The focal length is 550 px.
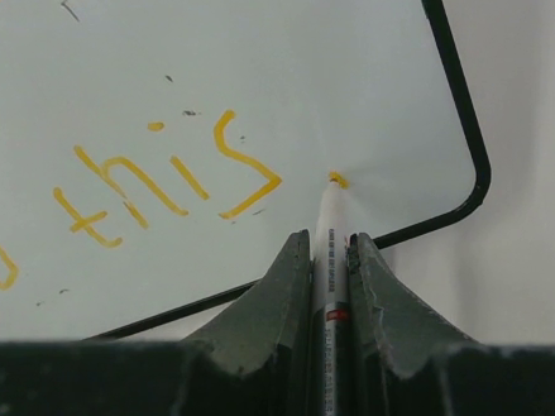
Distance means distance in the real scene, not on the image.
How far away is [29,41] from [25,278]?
0.335 ft

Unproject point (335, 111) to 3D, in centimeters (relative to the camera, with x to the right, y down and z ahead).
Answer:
(2.1, -3.4, 19.0)

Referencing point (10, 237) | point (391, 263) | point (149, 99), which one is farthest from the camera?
point (391, 263)

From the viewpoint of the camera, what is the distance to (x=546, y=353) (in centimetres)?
3.3

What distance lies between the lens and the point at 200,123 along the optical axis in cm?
19.5

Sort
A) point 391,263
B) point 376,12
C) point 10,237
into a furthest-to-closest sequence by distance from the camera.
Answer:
point 391,263, point 10,237, point 376,12

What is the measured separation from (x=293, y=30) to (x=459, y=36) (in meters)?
0.14

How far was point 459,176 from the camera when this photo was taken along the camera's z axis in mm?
202

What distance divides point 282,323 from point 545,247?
181 mm

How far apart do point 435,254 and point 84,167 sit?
0.492 feet

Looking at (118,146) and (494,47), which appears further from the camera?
(494,47)

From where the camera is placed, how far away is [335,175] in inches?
8.03

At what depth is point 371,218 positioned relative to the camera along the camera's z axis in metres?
0.21

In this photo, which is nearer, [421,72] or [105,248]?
[421,72]

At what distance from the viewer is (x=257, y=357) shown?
71 millimetres

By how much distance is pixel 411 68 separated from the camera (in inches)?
7.07

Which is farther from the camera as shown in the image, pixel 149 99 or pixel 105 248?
pixel 105 248

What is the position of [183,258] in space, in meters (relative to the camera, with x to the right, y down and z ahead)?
(-0.037, 0.020, 0.228)

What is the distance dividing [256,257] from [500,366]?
0.20 meters

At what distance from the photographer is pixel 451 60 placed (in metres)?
0.18

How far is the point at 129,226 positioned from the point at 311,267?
11.8cm

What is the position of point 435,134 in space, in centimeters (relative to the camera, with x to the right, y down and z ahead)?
(5.8, -2.7, 19.3)

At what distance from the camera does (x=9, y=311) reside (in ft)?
0.81
